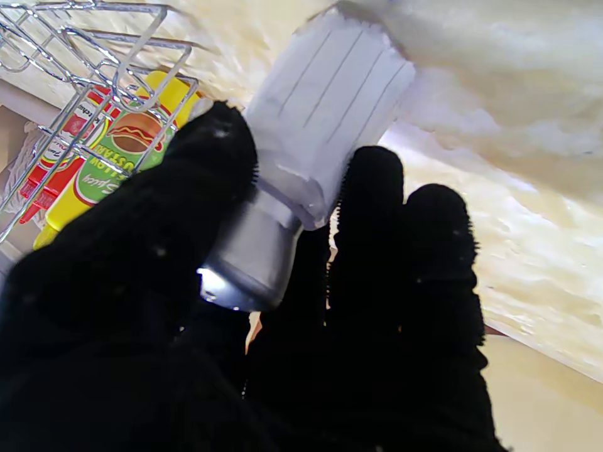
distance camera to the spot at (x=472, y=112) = 0.12m.
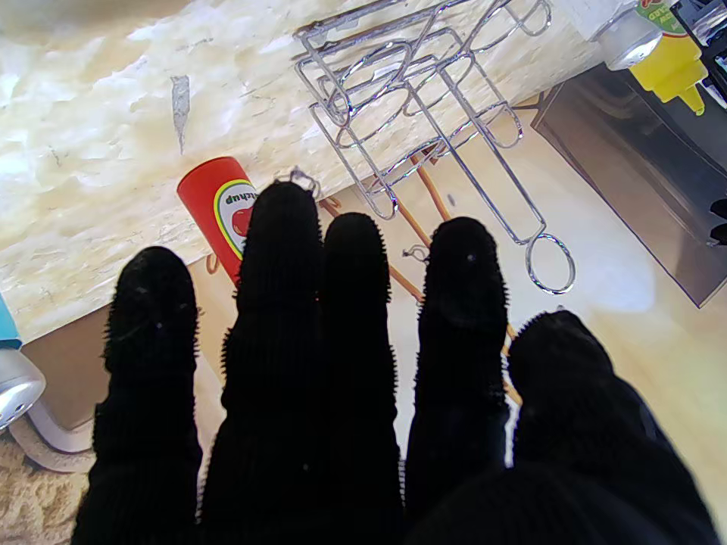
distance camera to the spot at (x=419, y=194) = 0.58m.
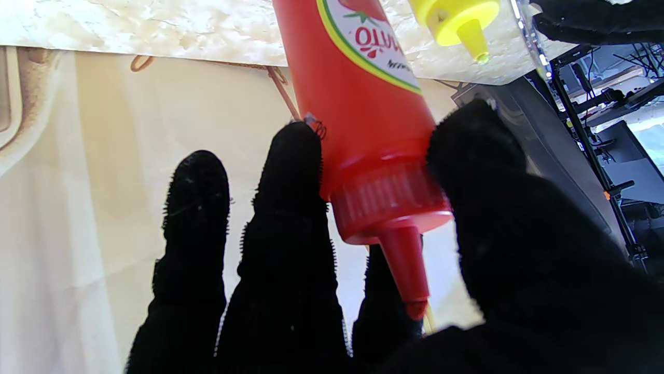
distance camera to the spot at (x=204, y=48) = 0.32m.
